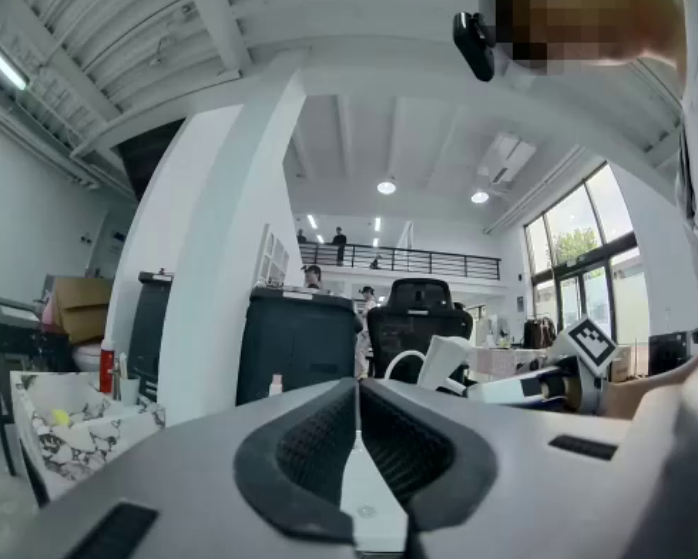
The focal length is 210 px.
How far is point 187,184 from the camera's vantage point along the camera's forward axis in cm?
135.7

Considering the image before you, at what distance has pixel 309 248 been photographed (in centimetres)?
659.4

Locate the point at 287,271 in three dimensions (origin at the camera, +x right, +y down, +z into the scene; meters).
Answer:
(-0.915, -0.115, 3.105)

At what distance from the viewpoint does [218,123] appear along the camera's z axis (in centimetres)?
143.8

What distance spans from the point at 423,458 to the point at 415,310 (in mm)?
958

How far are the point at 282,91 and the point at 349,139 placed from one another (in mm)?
4962

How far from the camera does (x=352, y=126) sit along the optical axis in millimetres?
4689

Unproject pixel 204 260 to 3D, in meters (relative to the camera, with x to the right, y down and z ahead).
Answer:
(-0.517, -0.067, 0.686)

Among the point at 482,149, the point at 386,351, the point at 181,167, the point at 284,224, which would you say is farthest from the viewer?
the point at 482,149

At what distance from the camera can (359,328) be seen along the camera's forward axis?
104.4cm

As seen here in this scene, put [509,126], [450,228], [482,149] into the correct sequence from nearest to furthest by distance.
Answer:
1. [509,126]
2. [482,149]
3. [450,228]

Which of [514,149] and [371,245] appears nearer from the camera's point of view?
[514,149]

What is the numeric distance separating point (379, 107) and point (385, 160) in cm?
155.3

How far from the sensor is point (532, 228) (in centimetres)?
511.5

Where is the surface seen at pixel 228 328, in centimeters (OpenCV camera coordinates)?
(-45.9, 18.9, 75.1)

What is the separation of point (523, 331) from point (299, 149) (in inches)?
304.56

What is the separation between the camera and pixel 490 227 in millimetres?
5908

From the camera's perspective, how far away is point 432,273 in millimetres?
6157

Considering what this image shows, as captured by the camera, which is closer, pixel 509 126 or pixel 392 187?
pixel 509 126

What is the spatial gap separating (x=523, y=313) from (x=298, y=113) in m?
6.727

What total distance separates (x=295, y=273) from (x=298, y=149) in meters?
3.827

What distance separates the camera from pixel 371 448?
9.6 centimetres
